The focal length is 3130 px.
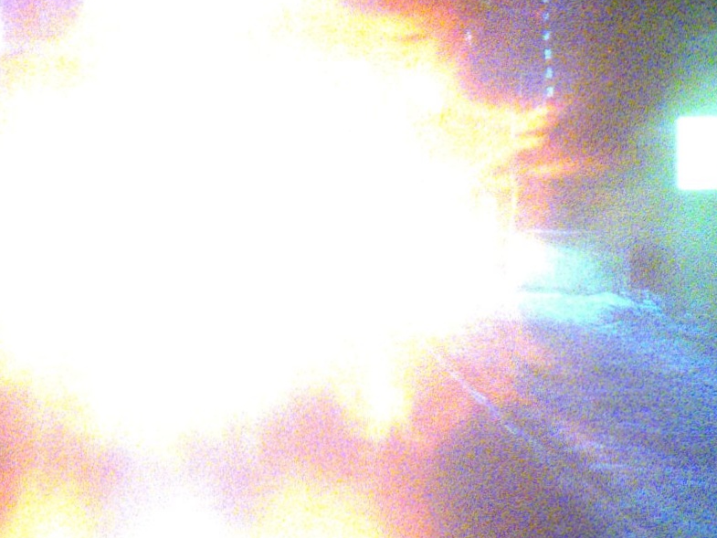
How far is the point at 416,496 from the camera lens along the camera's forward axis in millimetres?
13132

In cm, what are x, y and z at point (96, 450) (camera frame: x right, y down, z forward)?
(-129, 89, 1540)

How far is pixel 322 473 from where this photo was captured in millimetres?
15138

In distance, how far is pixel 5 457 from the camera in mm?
14768

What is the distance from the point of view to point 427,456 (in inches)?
597

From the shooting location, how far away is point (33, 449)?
50.6 feet

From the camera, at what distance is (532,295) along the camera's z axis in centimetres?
2870

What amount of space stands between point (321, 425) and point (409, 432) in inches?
18.6

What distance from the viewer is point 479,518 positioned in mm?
12772

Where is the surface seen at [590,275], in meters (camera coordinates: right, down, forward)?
(2.05, 0.05, 27.87)

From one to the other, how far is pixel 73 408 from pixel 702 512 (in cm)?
377

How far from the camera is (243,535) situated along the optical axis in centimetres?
1546

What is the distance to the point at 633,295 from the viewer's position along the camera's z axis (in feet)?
86.6

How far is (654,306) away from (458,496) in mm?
13329

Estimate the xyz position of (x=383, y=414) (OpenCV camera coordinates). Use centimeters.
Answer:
(12, 71, 1537)
